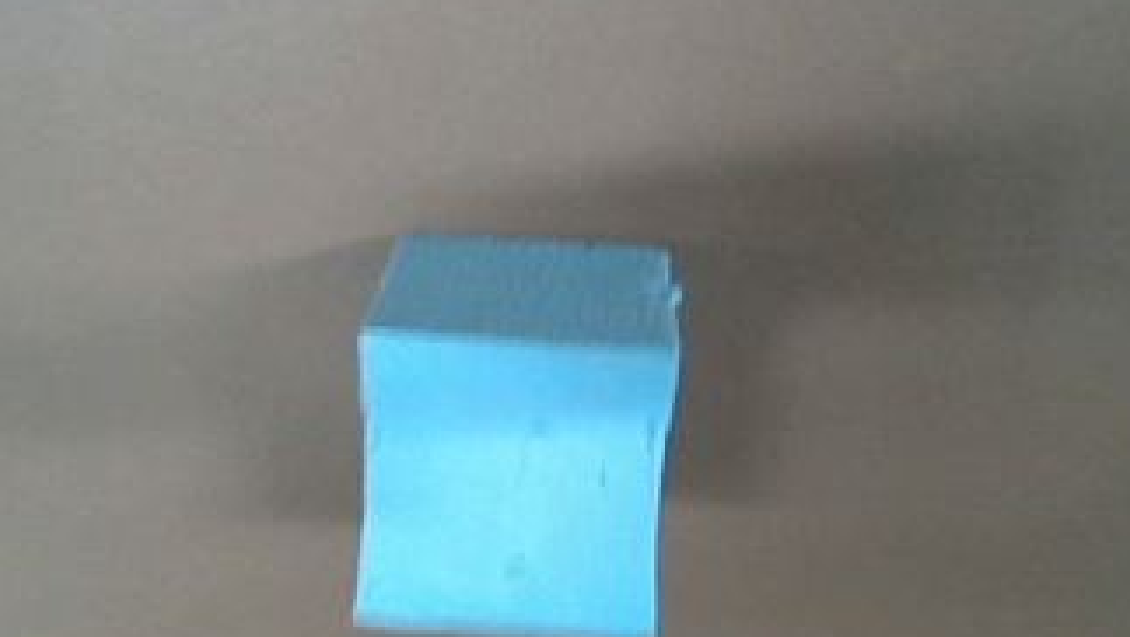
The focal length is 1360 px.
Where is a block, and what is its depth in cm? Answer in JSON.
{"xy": [516, 477], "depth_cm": 24.9}
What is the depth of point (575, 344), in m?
0.24
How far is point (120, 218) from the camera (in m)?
0.30
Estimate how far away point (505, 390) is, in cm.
24.3
